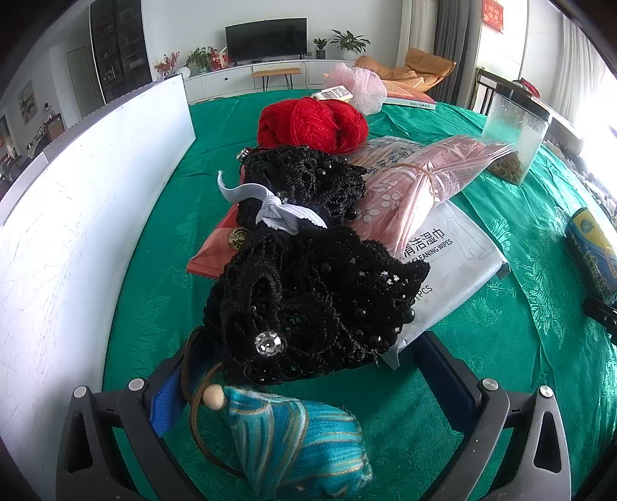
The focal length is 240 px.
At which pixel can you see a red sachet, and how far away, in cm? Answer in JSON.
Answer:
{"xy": [216, 251], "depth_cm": 11.9}

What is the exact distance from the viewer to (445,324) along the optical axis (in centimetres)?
11.6

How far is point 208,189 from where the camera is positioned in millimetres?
187

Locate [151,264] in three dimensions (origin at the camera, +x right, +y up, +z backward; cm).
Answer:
(-11.3, 0.0, -13.9)

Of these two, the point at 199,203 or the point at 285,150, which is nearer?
the point at 285,150

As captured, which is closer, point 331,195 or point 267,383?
point 267,383

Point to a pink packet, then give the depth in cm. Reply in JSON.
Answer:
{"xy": [424, 181], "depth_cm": 11.9}

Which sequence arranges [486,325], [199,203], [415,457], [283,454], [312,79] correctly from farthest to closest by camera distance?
[312,79], [199,203], [486,325], [415,457], [283,454]

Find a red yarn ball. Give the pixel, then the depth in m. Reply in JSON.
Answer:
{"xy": [312, 123], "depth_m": 0.147}

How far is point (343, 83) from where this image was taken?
0.803 feet

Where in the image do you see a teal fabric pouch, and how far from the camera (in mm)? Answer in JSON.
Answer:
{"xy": [297, 443], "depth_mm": 56}

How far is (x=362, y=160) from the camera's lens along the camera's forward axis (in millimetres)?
167

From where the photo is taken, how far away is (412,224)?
113 millimetres

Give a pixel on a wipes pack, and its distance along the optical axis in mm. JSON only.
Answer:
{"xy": [455, 262], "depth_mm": 117}

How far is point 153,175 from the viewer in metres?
0.171

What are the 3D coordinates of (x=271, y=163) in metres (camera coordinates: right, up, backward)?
(-0.020, 0.050, -0.109)

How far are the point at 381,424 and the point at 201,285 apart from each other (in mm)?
123

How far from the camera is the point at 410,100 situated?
0.345 m

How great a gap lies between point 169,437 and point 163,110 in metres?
0.269

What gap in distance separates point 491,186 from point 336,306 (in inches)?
10.05

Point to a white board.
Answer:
[77, 216]

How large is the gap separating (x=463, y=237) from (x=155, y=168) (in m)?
0.257

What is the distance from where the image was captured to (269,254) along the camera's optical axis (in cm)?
7.8
